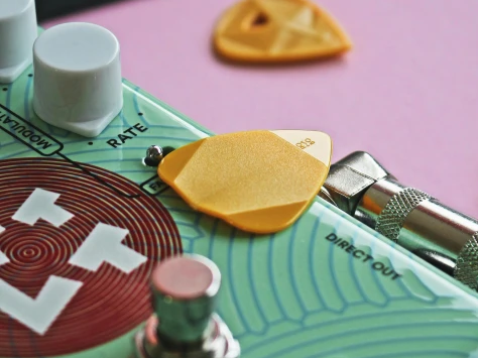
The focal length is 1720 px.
Please report the distance between the lens and the chrome footswitch located at <185, 333>.
[A] 0.135 m
[B] 0.847 m
[C] 0.460 m
[D] 0.250 m

D

Find the depth of the white knob located at <78, 78>.
[A] 0.287 m
[B] 0.154 m

A

From this vantage point, how far off is the metal jack plug located at <428, 226>?
[A] 0.293 m
[B] 0.538 m
[C] 0.989 m
[D] 1.818 m

A

I'd like the distance from the camera to the yellow guitar pick located at <251, 176>.
[A] 0.611 m
[B] 0.132 m
[C] 0.284 m
[D] 0.061 m

C

Does point <234, 355> sit beyond the 0.4 m mark from the camera?
[A] Yes
[B] No

B

